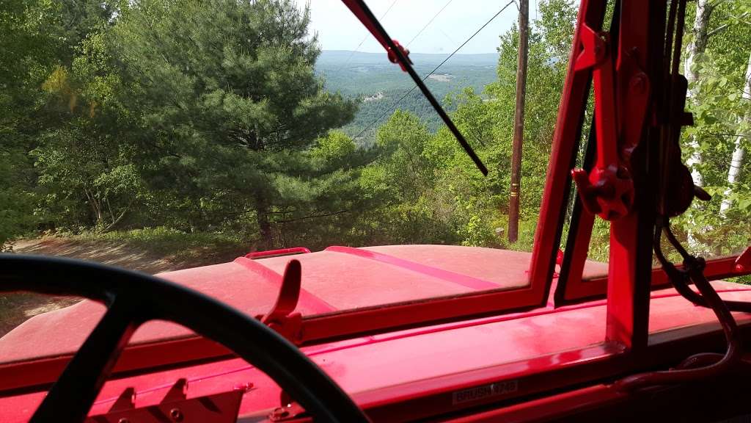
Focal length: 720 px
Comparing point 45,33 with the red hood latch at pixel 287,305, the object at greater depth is point 45,33.
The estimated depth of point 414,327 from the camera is 133 cm.
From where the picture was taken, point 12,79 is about 158 cm away.
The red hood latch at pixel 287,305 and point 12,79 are 91 cm apart.
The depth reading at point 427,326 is 136 cm.
